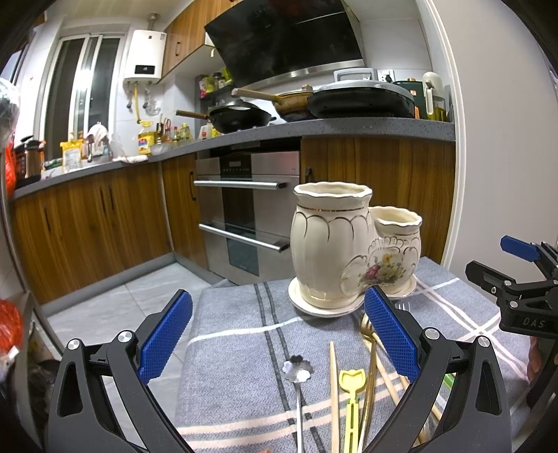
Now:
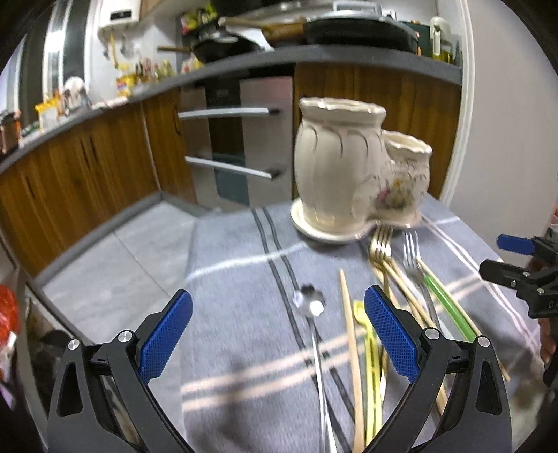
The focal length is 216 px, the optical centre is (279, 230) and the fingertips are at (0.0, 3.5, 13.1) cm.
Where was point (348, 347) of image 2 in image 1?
[330, 411]
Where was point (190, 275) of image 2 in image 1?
[192, 339]
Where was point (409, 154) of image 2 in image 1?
[398, 229]
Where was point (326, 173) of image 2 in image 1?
[315, 255]
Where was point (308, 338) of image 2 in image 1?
[293, 401]
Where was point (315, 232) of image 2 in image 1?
[309, 307]
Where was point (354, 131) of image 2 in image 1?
[340, 216]
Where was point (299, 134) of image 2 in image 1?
[293, 219]
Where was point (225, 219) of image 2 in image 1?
[229, 291]
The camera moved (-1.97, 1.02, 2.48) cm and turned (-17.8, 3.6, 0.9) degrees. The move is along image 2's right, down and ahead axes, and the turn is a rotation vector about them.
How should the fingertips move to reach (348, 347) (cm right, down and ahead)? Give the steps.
Same point in image 1: (330, 411)
Lens distortion: too large to triangulate
Estimated depth: about 14.7 cm
Right of the camera: about 5.5 cm
Down from the camera: about 9.4 cm
From the fingertips = (right, down, depth) - fingertips = (5.5, 9.4, 14.7) - (0.0, 3.5, 13.1) = (5.5, 5.9, 1.6) cm
Would the fingertips close on that exact spot? no
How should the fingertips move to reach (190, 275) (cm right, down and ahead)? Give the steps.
Same point in image 1: (192, 339)
Lens distortion: too large to triangulate
Estimated depth: about 21.3 cm
Right of the camera: about -9.5 cm
Down from the camera: about 4.8 cm
From the fingertips = (right, down, depth) - fingertips = (-9.5, 4.8, 21.3) - (0.0, 3.5, 13.1) = (-9.5, 1.3, 8.2) cm
Would the fingertips close on that exact spot? no
